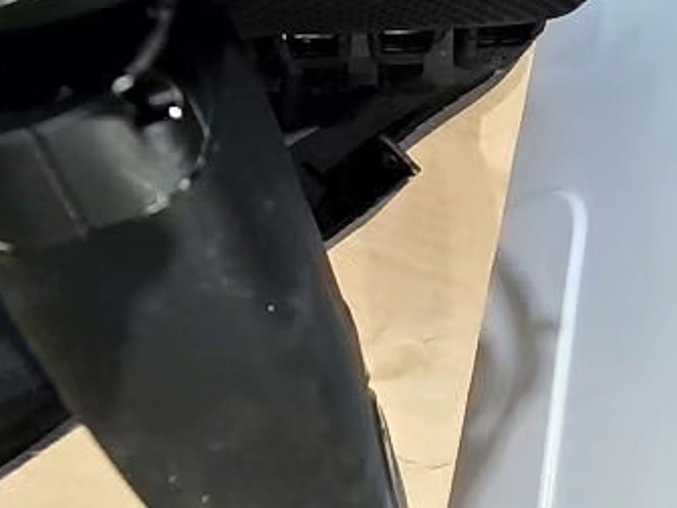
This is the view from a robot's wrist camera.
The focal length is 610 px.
Query: From where this photo was taken, how far away is pixel 277,259? Roughly is fine. Spell it out.
Result: six centimetres
Query: how far pixel 387,3 from pixel 89,404
Roughly is fine. Spell it out.
Result: five centimetres
Query: How distant is pixel 194,136 from pixel 246,386? Roughly is fine. Spell it out.
Result: three centimetres
Query: Under 5 centimetres from the camera, pixel 387,3?
Result: nope
Query: Estimate the camera's range to pixel 194,136. Roughly is fine. Spell it out.
Result: six centimetres
Query: how far away is pixel 89,261 from the camera in this shot
Roughly is fine. Spell it out.
Result: six centimetres
